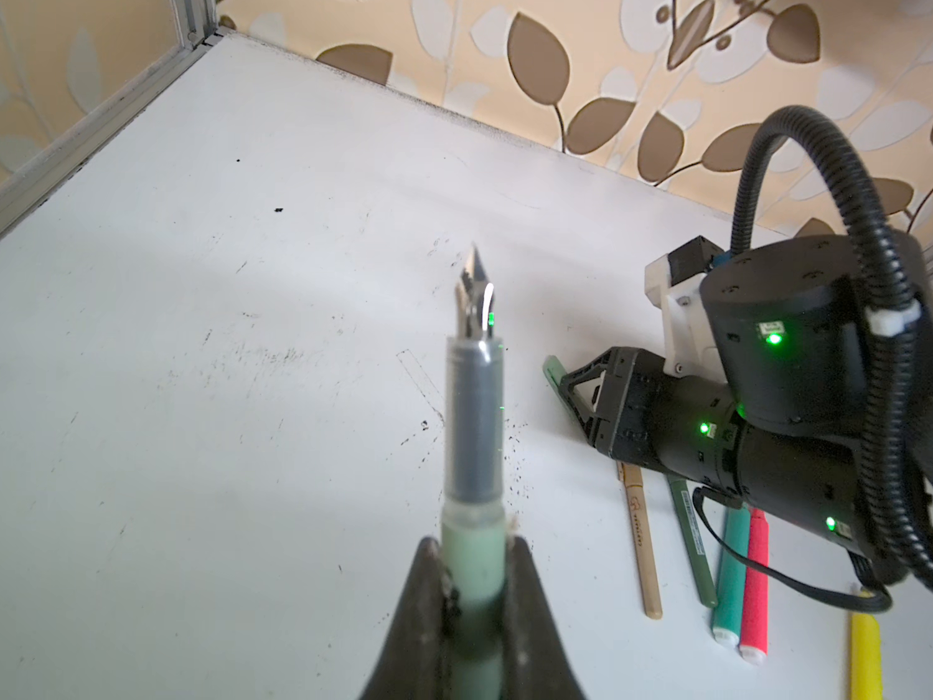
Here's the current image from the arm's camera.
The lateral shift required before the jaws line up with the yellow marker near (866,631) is 29cm right.
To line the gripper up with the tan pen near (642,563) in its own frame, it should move 12cm right and 18cm down.
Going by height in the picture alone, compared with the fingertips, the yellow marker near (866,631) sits lower.
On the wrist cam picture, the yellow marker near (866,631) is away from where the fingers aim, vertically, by 24cm down.
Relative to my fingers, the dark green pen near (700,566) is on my right.
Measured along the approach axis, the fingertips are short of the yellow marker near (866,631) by 12cm.
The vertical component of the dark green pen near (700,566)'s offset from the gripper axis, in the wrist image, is 19cm down.
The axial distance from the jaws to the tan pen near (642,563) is 13cm.
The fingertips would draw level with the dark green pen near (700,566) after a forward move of 13cm.
